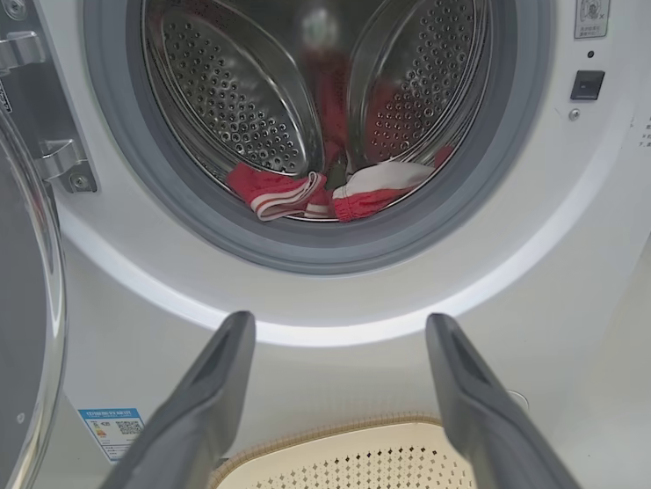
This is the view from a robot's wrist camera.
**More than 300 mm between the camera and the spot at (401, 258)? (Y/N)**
Y.

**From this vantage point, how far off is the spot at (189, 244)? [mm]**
Approx. 363 mm.

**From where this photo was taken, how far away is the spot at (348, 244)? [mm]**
Approx. 367 mm.

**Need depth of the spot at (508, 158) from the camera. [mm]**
Approx. 320 mm.

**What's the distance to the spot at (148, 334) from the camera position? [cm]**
Approx. 38.8 cm.

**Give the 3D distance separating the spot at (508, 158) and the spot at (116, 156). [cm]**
Approx. 29.0 cm.

